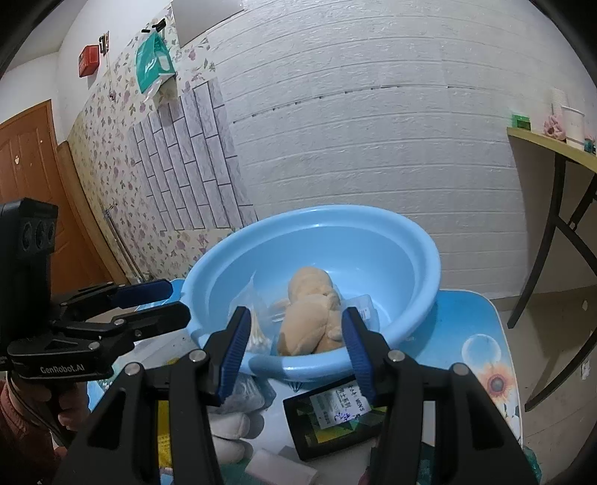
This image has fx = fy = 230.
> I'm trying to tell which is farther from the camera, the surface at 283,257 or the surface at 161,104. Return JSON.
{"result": "surface at 161,104"}
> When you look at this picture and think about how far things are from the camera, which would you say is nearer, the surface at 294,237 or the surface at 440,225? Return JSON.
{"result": "surface at 294,237"}
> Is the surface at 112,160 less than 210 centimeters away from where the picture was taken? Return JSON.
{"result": true}
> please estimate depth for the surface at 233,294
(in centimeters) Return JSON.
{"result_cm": 27.3}
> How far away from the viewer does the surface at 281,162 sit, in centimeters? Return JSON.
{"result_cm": 69.9}
